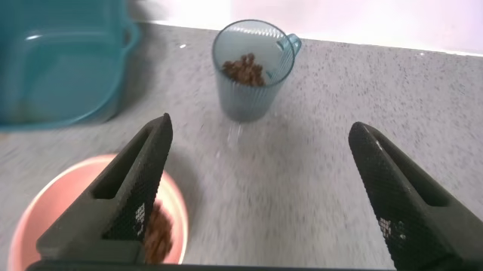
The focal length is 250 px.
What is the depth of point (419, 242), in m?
0.073
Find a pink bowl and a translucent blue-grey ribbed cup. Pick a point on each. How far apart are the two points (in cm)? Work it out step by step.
Pink bowl: at (64, 188), depth ≈ 23.6 cm
Translucent blue-grey ribbed cup: at (250, 36), depth ≈ 27.6 cm
Difference across the image ≈ 24.6 cm
Depth difference = 27.6 - 23.6 = 4.0 cm
Distance = √(difference across the image² + depth difference²) = √(24.6² + 4.0²) = 24.9 cm
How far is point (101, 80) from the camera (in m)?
0.339
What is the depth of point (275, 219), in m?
0.299
